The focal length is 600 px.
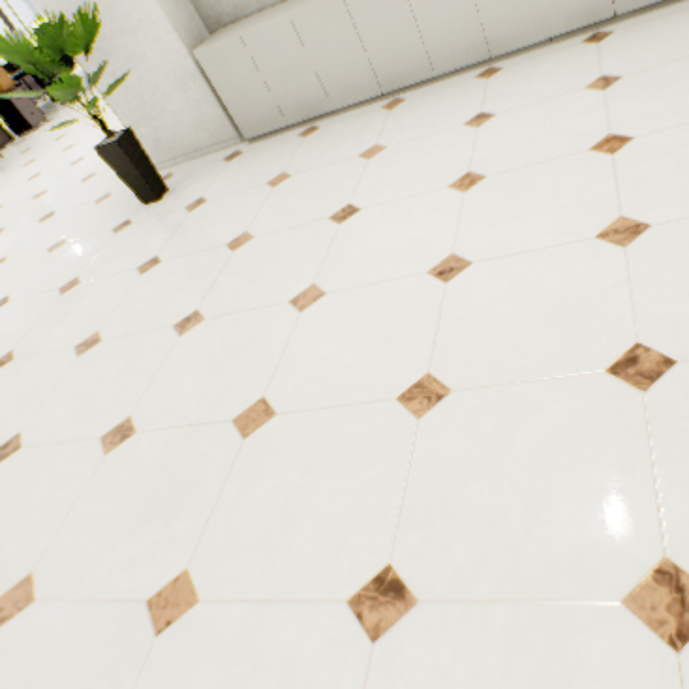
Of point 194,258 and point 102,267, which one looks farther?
point 102,267

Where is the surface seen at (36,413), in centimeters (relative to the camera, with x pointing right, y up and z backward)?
(-157, -36, -339)

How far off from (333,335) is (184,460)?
0.80 metres

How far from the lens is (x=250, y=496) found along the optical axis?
221 cm

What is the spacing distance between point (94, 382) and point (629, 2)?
4.01 meters

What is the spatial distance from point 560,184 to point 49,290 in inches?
147

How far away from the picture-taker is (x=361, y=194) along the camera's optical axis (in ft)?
11.9

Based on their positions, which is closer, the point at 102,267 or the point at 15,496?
the point at 15,496

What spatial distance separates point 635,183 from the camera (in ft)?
8.17

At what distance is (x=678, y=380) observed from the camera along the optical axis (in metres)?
1.70

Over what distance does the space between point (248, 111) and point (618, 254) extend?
3.72 m

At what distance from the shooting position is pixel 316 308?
292 cm

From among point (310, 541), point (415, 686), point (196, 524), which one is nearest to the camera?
point (415, 686)

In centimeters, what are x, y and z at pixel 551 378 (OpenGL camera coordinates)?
(70, -11, -194)

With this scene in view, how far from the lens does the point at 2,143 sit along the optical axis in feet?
35.4

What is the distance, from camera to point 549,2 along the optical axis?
3.86 metres

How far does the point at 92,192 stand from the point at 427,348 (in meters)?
5.05

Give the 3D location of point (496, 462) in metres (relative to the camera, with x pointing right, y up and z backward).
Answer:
(0.48, -0.37, -1.81)

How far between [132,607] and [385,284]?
5.28 ft

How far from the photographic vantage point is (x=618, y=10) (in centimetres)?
377

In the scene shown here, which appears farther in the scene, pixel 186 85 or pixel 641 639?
pixel 186 85

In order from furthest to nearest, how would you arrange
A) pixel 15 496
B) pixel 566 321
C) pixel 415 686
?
pixel 15 496, pixel 566 321, pixel 415 686

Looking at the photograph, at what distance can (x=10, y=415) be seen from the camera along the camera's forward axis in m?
3.51
